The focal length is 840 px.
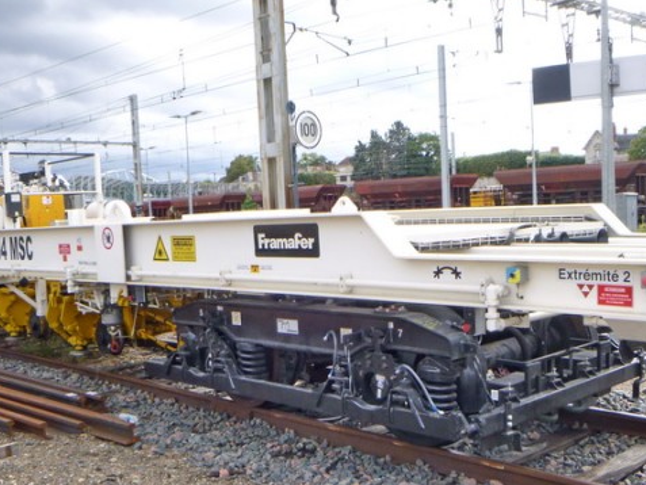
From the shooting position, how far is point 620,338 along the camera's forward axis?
4419 millimetres

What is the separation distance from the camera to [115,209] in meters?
7.61

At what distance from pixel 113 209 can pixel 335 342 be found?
9.55 ft

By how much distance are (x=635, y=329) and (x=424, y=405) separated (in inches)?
55.3

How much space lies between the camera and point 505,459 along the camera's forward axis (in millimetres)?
5559

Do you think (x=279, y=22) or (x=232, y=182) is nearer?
(x=279, y=22)

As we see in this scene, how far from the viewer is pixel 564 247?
5068mm

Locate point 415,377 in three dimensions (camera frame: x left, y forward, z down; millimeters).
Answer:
(-570, 5143, 835)

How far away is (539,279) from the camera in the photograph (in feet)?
14.9

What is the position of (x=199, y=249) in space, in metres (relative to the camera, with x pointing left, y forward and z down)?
(0.97, 6.57, 0.06)

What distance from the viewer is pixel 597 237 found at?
6.24m

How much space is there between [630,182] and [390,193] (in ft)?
26.2

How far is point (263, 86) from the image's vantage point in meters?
11.8

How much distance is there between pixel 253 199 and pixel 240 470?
28.5 m

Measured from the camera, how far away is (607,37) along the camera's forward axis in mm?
14153

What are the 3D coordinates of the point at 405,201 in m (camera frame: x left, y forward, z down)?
(-2.89, 29.42, -1.43)

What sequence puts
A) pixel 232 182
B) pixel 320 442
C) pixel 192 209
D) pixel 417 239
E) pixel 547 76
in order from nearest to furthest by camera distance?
1. pixel 417 239
2. pixel 320 442
3. pixel 547 76
4. pixel 192 209
5. pixel 232 182

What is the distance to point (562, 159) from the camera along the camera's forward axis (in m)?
62.1

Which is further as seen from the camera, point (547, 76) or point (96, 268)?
point (547, 76)

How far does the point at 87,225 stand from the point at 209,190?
182 ft

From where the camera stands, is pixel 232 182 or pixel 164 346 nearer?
pixel 164 346

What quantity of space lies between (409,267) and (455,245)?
0.46m

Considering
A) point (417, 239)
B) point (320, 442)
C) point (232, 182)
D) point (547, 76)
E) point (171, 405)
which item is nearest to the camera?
point (417, 239)
